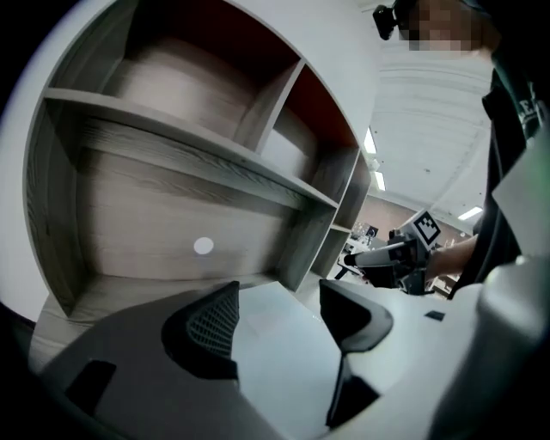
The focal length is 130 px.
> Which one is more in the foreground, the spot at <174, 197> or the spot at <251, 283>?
the spot at <174, 197>
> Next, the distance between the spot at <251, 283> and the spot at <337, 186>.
42.6 centimeters
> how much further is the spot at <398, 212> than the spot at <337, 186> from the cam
311.6 centimeters
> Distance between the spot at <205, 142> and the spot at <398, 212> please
543.2 centimeters
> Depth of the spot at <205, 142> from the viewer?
13.8 centimeters
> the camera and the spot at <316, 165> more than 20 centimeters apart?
yes
